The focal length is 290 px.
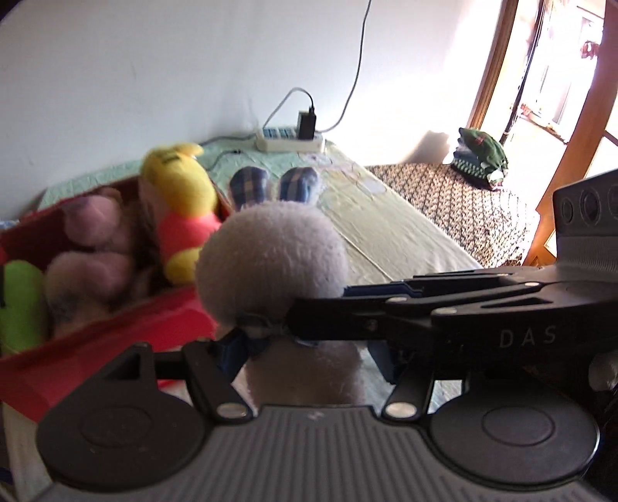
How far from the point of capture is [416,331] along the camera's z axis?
8.0 centimetres

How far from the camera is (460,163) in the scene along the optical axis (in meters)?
1.117

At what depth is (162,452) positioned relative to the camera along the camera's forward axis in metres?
0.042

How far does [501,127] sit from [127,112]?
1752 mm

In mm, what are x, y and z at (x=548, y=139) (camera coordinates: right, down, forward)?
(1904, -968, 1655)

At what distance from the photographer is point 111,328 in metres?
0.156

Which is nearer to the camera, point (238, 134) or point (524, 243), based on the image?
point (238, 134)

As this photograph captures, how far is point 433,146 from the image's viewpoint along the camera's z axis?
1.199m

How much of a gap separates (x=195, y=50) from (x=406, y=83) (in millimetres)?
726

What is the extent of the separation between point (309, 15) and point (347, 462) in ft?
2.729

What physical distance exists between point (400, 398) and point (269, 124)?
0.796m

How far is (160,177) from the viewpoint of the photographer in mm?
219

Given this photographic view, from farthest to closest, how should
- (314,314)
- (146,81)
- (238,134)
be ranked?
(238,134), (146,81), (314,314)

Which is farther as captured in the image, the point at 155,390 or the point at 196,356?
the point at 196,356

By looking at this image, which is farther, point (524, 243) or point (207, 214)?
point (524, 243)

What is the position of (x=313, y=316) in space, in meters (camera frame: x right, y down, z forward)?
(-0.002, 0.024, 0.113)

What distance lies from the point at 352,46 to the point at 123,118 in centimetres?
65.1

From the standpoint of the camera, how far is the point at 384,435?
0.172 feet

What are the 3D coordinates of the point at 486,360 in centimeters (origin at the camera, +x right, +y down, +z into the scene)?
(5.2, 3.2, 7.4)

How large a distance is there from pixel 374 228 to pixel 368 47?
626mm

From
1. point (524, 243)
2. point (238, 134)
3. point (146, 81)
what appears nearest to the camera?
point (146, 81)

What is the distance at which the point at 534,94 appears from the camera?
59.82 inches

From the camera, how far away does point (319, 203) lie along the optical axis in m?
0.528
